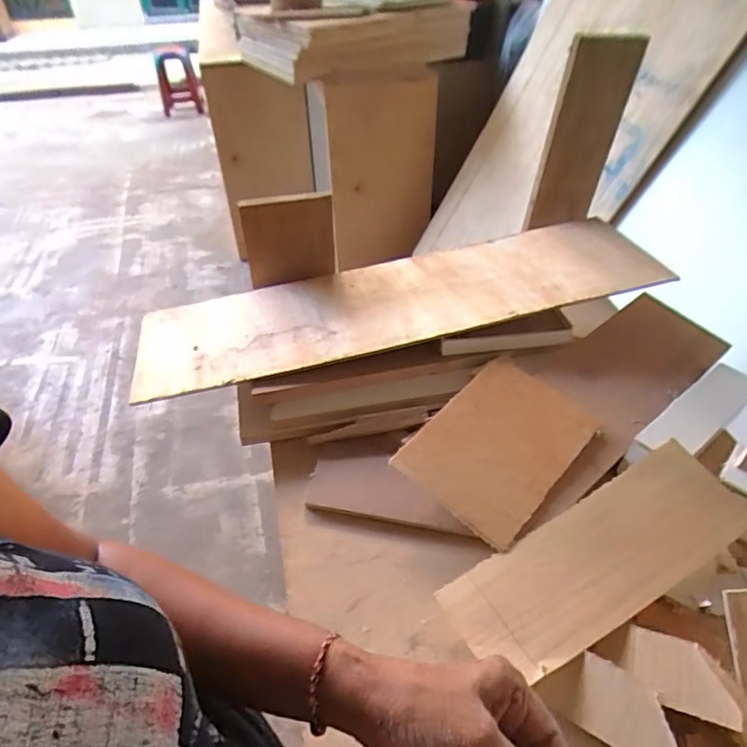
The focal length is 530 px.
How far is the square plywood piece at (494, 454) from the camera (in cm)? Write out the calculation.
Endpoints: (549, 385), (445, 510)
Actual size ~ 17.0 cm
Size in the image = sqrt((549 - 445)**2 + (510 - 385)**2) = 163 px
Depth = focal length * actual size / size in the image = 530 * 17.0 / 163 = 55.3 cm
